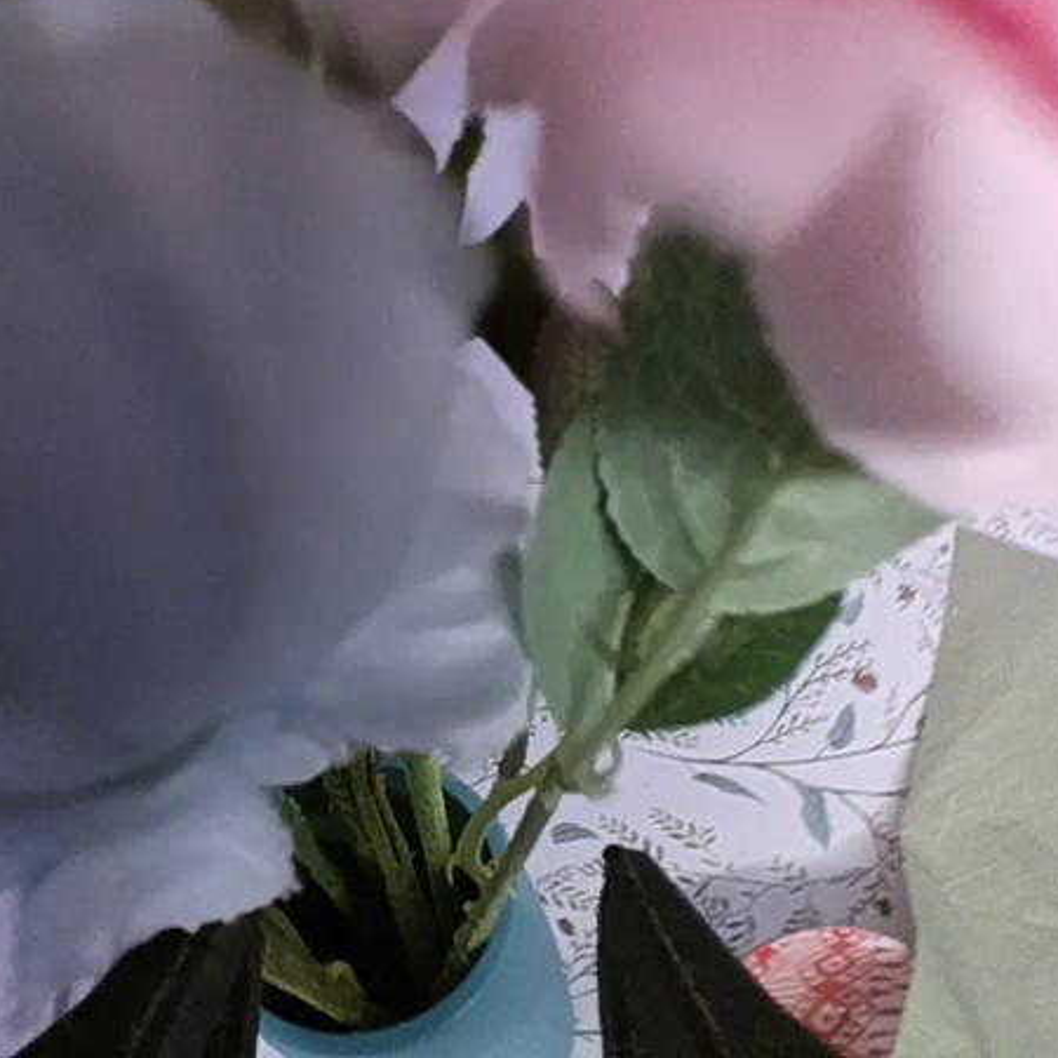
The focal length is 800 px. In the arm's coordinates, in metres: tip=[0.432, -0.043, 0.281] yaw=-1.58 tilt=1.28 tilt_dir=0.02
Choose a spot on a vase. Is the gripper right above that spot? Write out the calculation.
Vase: at (509, 1009)
Going straight down, the gripper lands at: (462, 982)
Error right in the image ≈ 0.008 m
Error up in the image ≈ -0.002 m
Image right, in the arm's axes = (cos(yaw), sin(yaw)) = (cos(-1.58), sin(-1.58)) = (-0.009, -1.000)
Image up, in the arm's axes = (-sin(yaw), cos(yaw)) = (1.000, -0.009)
Move = error right × image right + error up × image up = 0.008 × (-0.009, -1.000) + (-0.002) × (1.000, -0.009) = (-0.002, -0.008) m
New position = tip + move = (0.432, -0.043) + (-0.002, -0.008) = (0.430, -0.051) m
Length of the move = √((-0.002)² + (-0.008)²) = 0.008 m
Lined up (within 0.02 m)? 0.008 < 0.02, so yes
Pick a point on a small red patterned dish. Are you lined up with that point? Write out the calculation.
Small red patterned dish: at (842, 981)
Going straight down, the gripper lands at: (462, 982)
Error right in the image ≈ 0.138 m
Error up in the image ≈ 0.013 m
Image right, in the arm's axes = (cos(yaw), sin(yaw)) = (cos(-1.58), sin(-1.58)) = (-0.009, -1.000)
Image up, in the arm's axes = (-sin(yaw), cos(yaw)) = (1.000, -0.009)
Move = error right × image right + error up × image up = 0.138 × (-0.009, -1.000) + 0.013 × (1.000, -0.009) = (0.012, -0.138) m
New position = tip + move = (0.432, -0.043) + (0.012, -0.138) = (0.444, -0.181) m
Length of the move = √(0.012² + (-0.138)²) = 0.139 m
Lined up (within 0.02 m)? 0.139 ≥ 0.02, so no
